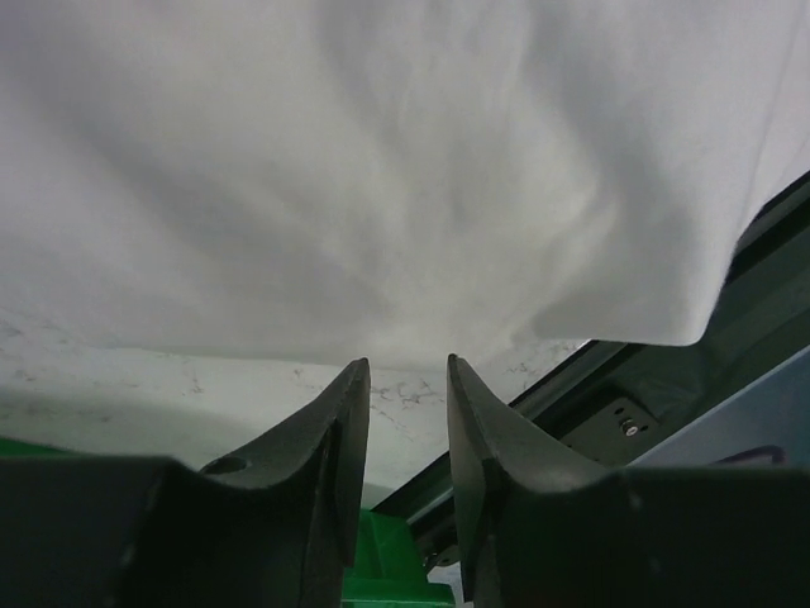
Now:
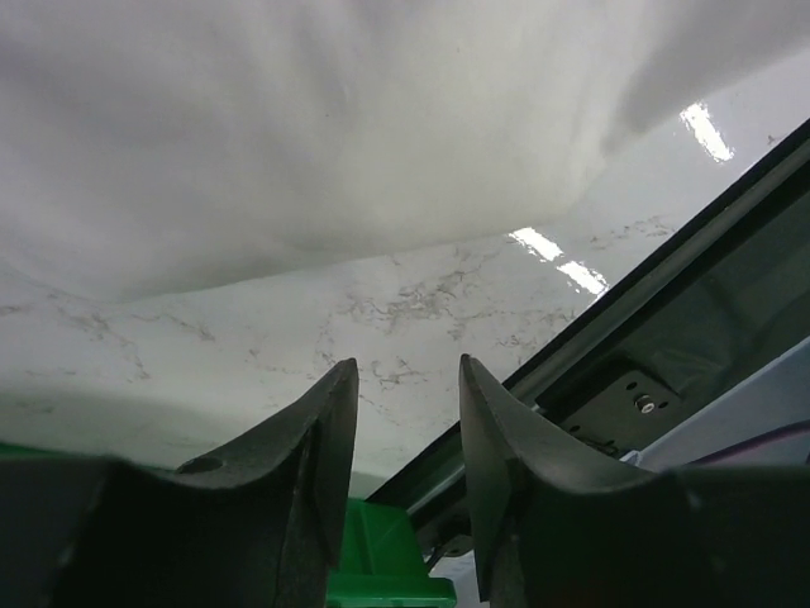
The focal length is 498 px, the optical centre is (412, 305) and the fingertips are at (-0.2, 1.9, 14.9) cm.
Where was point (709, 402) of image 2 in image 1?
[682, 427]
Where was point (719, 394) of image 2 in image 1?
[691, 420]
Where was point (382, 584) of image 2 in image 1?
[389, 588]
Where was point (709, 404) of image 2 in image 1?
[681, 429]
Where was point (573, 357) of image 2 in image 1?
[571, 382]
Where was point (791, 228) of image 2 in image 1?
[763, 278]
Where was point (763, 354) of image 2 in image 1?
[731, 385]
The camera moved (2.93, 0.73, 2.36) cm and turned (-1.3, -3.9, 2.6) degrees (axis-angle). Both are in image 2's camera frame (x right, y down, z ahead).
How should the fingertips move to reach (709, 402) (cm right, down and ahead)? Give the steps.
Match in image 1: (682, 427)
Lens distortion: small
Corrected for the turn = (682, 427) rotated by (1.3, 3.9, -2.6) degrees = (731, 406)
Disparity in x = 731 − 709 = 22 px
Pixels from centre = 731 − 412 = 319 px
Depth = (focal length × move right − pixels from centre × move ahead) ÷ disparity = (498 × 2.93 − 319 × 2.36) ÷ 22 = (1459.14 − 752.84) ÷ 22 = 706.3 ÷ 22 = 32.1 cm
Right of the camera ≈ 19.4 cm
Down from the camera ≈ 6.3 cm
From the fingertips = (right, down, depth) − fingertips = (19.4, 6.3, 32.1) − (-0.2, 1.9, 14.9) = (19.6, 4.4, 17.2) cm
If I closed now, would that point be between the fingertips? no
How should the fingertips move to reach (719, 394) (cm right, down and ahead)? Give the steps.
Match in image 1: (691, 420)
Lens distortion: small
Corrected for the turn = (691, 420) rotated by (1.3, 3.9, -2.6) degrees = (741, 399)
Disparity in x = 741 − 719 = 22 px
Pixels from centre = 741 − 412 = 329 px
Depth = (focal length × move right − pixels from centre × move ahead) ÷ disparity = (498 × 2.93 − 329 × 2.36) ÷ 22 = (1459.14 − 776.44) ÷ 22 = 682.7 ÷ 22 = 31.0 cm
Right of the camera ≈ 19.3 cm
Down from the camera ≈ 5.6 cm
From the fingertips = (right, down, depth) − fingertips = (19.3, 5.6, 31.0) − (-0.2, 1.9, 14.9) = (19.5, 3.7, 16.1) cm
If I closed now, would that point be between the fingertips? no
